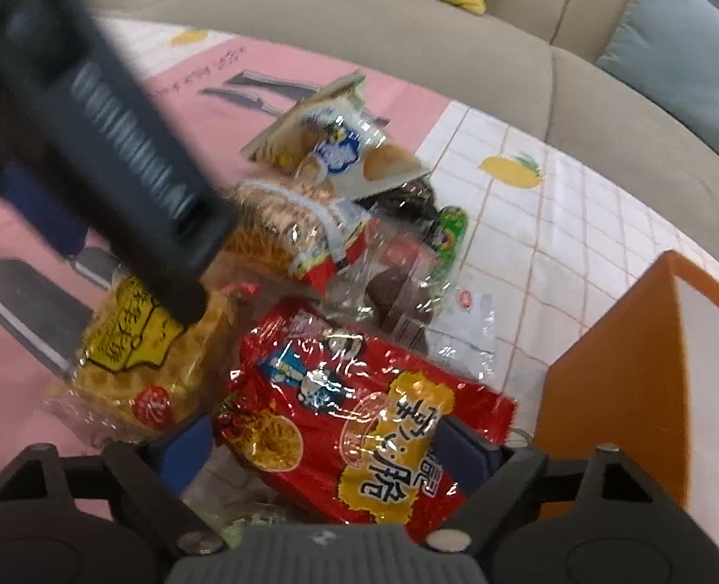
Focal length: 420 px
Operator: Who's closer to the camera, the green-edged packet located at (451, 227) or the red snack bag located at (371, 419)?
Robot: the red snack bag
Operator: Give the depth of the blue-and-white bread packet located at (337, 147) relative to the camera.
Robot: approximately 0.255 m
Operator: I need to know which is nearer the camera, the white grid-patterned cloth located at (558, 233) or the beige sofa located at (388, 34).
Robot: the white grid-patterned cloth
